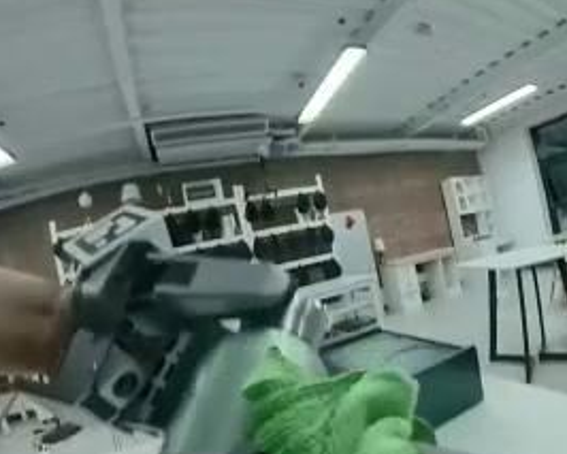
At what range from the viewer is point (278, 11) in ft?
7.72

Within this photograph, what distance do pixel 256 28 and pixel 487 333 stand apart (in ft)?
10.72

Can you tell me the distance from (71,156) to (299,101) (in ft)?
8.99

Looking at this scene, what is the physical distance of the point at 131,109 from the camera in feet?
9.60

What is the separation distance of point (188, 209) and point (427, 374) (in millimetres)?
3462

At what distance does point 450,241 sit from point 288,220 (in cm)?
298.3

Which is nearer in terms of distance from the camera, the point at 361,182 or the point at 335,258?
the point at 335,258

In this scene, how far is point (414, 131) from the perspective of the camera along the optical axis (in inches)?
189.37

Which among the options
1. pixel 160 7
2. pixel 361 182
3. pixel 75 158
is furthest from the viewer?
pixel 361 182

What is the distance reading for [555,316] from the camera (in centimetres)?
221.1

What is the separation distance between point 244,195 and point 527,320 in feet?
10.71

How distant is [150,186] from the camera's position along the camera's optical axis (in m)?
3.90

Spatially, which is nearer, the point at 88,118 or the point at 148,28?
the point at 148,28

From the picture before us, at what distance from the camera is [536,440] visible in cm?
21.5

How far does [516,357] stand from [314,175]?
347.7cm

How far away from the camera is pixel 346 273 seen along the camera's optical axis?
3847 mm

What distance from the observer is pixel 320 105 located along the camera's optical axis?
3228mm

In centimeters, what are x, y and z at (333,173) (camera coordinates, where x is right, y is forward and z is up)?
(71.2, 466.6, 78.3)

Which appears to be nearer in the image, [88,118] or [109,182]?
[88,118]

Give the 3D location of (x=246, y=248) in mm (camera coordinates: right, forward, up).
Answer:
(-413, 3583, -230)

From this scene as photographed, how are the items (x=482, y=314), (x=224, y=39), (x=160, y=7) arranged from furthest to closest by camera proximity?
1. (x=482, y=314)
2. (x=224, y=39)
3. (x=160, y=7)

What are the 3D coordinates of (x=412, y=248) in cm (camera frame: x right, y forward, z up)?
(199.7, 474.4, -30.0)

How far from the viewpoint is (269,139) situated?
3.97 meters
